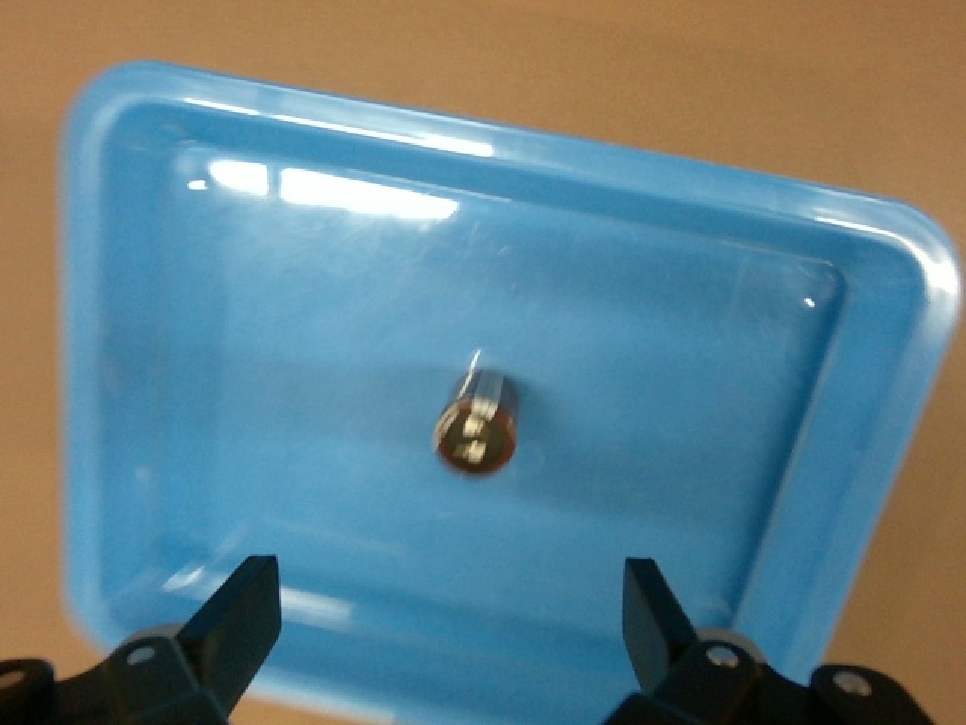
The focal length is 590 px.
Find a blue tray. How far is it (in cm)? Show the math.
Pixel: (272, 348)
Edges: (65, 356), (882, 505)
Apparent size = sqrt((882 - 65)^2 + (505 - 356)^2) = 830 px
Actual size: about 33.0 cm
Distance = focal length * actual size / apparent size = 590 * 33.0 / 830 = 23.5 cm
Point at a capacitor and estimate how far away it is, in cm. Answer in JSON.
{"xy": [477, 422], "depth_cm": 20.9}
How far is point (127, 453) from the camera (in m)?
0.264
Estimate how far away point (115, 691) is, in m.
0.095
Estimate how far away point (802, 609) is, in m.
0.240
